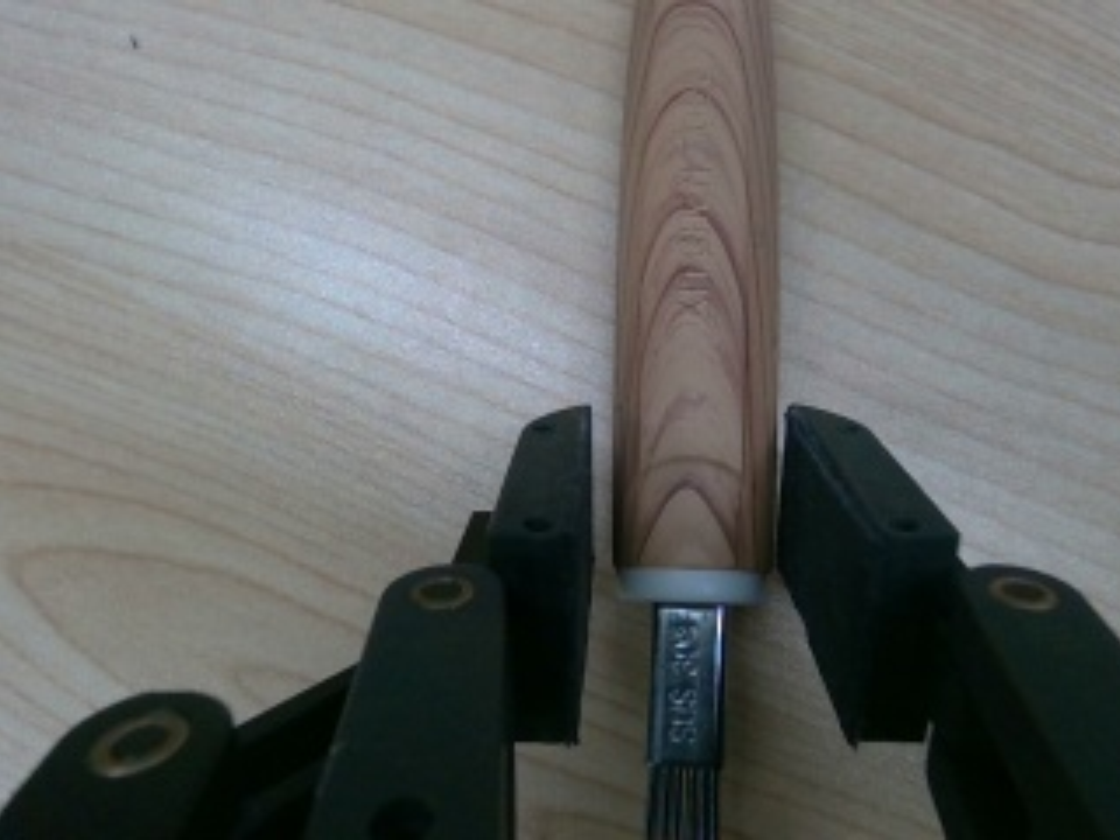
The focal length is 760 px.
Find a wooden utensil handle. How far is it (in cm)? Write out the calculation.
Position in the image: (694, 264)
Endpoints: (618, 300), (776, 303)
Size in the image = √((776 - 618)² + (303 - 300)²) = 158 px
Physical size ≈ 1.9 cm
Depth = focal length × physical size / size in the image = 760 × 1.9 / 158 = 9.1 cm
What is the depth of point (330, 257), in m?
0.123
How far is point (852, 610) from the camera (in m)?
0.075
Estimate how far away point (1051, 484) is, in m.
0.117
